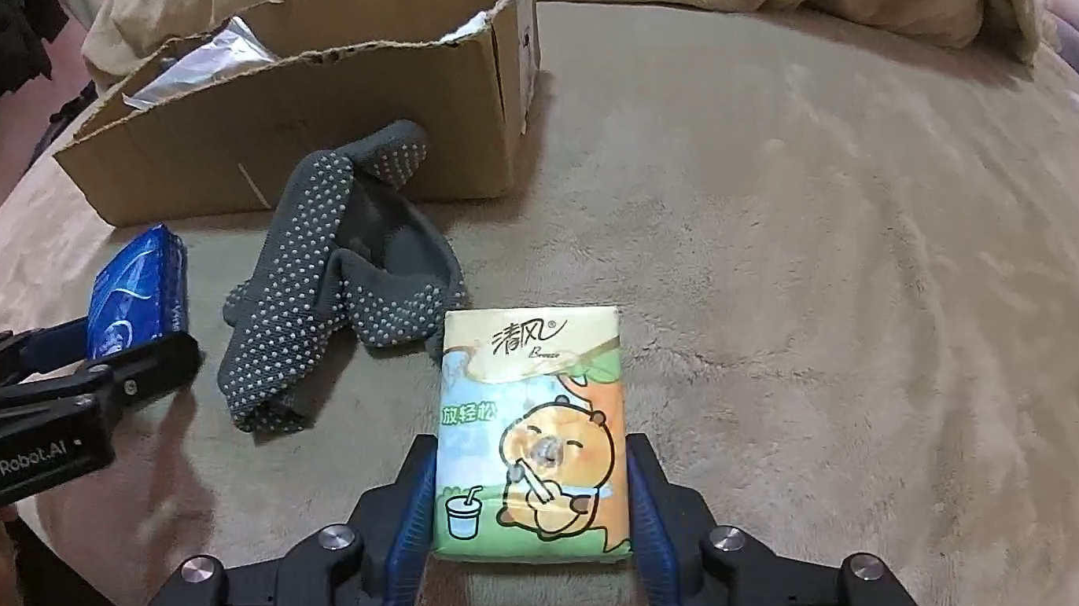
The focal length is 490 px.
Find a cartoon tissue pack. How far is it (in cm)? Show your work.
Pixel: (530, 441)
Edge pixels: (439, 437), (624, 433)
Size in pixels = sqrt((624 - 439)**2 + (437 - 433)**2) = 185 px
True size ~ 4.3 cm
Depth = focal length * true size / size in pixels = 490 * 4.3 / 185 = 11.4 cm
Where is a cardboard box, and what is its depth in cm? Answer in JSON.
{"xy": [439, 47], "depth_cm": 12.4}
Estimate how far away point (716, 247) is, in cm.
16.2
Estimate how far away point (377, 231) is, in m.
0.16
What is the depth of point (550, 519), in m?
0.10
